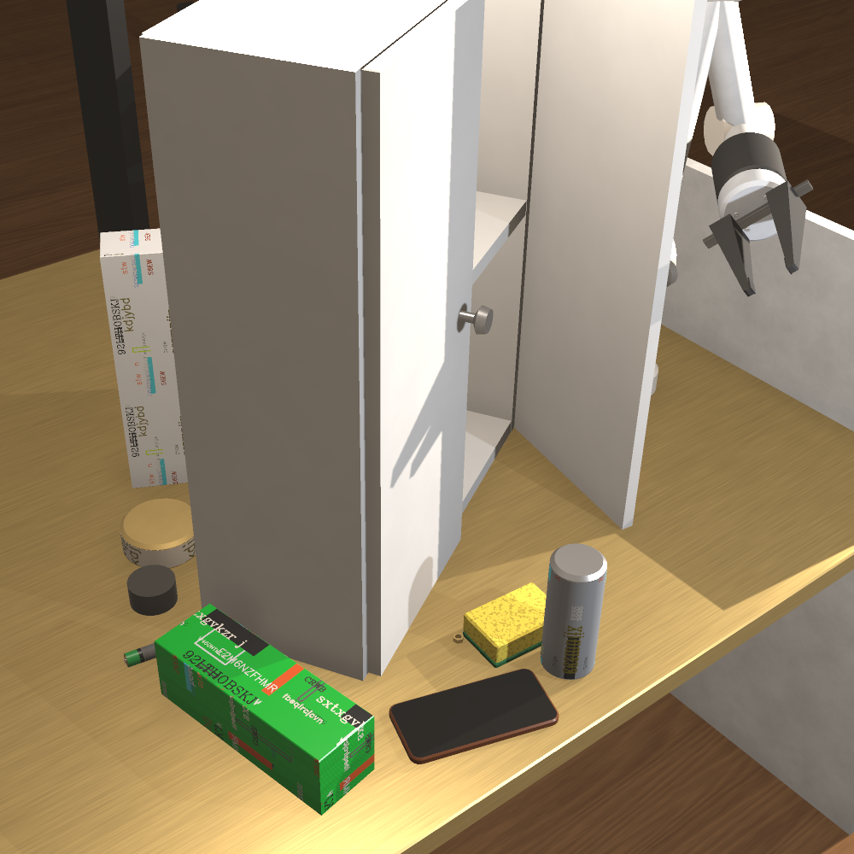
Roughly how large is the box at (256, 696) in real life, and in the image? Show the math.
True size ≈ 22.5 cm
Edges: (170, 630), (363, 778)
Size in pixels = sqrt((363 - 170)^2 + (778 - 630)^2) = 243 px
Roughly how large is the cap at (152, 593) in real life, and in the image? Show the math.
True size ≈ 5.2 cm
Edges: (149, 566), (155, 615)
Size in pixels = sqrt((155 - 149)^2 + (615 - 566)^2) = 49 px
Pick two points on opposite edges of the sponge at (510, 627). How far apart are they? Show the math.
True size ≈ 6.2 cm
Edges: (496, 598), (524, 654)
Size in pixels = sqrt((524 - 496)^2 + (654 - 598)^2) = 63 px
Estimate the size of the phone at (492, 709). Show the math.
True size ≈ 14.8 cm
Edges: (399, 737), (546, 693)
Size in pixels = sqrt((546 - 399)^2 + (737 - 693)^2) = 153 px
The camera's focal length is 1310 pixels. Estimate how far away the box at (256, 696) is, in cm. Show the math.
Depth = focal length * true size / size in pixels = 1310 * 22.5 / 243 = 121.3 cm
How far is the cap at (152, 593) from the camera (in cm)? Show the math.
Depth = focal length * true size / size in pixels = 1310 * 5.2 / 49 = 139.0 cm
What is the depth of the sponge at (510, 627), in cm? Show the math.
Depth = focal length * true size / size in pixels = 1310 * 6.2 / 63 = 128.9 cm
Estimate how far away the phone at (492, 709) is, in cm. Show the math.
Depth = focal length * true size / size in pixels = 1310 * 14.8 / 153 = 126.7 cm
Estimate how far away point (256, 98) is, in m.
0.950
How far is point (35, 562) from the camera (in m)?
1.388
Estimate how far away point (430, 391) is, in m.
1.199
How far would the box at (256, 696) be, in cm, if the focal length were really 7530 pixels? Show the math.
Depth = focal length * true size / size in pixels = 7530 * 22.5 / 243 = 697.2 cm
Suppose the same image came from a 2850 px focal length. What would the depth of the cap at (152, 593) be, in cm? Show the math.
Depth = focal length * true size / size in pixels = 2850 * 5.2 / 49 = 302.4 cm
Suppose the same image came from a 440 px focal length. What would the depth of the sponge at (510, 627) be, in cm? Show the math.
Depth = focal length * true size / size in pixels = 440 * 6.2 / 63 = 43.3 cm
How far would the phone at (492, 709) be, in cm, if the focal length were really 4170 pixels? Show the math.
Depth = focal length * true size / size in pixels = 4170 * 14.8 / 153 = 403.4 cm
